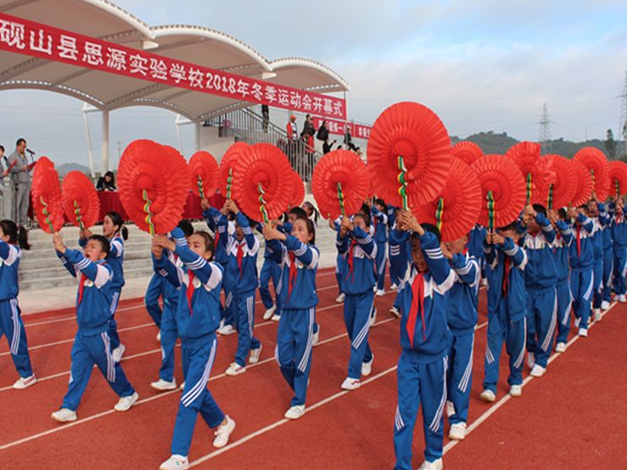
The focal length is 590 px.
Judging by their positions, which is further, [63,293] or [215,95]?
[215,95]

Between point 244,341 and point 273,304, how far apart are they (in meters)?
3.24

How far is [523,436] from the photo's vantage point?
4888 mm

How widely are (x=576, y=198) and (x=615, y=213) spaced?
123 inches

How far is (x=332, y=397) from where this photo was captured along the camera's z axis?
5.89 m

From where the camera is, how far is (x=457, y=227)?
4093mm

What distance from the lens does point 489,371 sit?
574 centimetres

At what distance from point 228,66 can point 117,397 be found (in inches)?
595

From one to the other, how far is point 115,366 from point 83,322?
540mm

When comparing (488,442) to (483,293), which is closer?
(488,442)

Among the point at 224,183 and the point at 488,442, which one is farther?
the point at 224,183

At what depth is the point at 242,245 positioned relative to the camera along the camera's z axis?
7.25 m

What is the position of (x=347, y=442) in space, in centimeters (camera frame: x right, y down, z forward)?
(27, 168, 480)

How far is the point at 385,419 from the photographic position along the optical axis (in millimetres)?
5283

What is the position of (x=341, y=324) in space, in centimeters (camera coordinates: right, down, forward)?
(44, 139, 923)

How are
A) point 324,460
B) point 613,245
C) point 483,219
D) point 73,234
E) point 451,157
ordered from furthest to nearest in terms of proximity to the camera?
point 73,234, point 613,245, point 483,219, point 324,460, point 451,157

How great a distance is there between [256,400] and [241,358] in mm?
970

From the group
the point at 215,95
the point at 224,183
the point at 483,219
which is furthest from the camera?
the point at 215,95

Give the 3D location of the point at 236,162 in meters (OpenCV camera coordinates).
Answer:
(-0.69, -0.65, 5.25)

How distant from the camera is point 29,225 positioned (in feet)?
43.4

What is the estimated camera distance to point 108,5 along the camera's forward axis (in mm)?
13720

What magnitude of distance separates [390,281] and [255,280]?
20.9ft

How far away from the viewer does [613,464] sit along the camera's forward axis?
14.3 ft
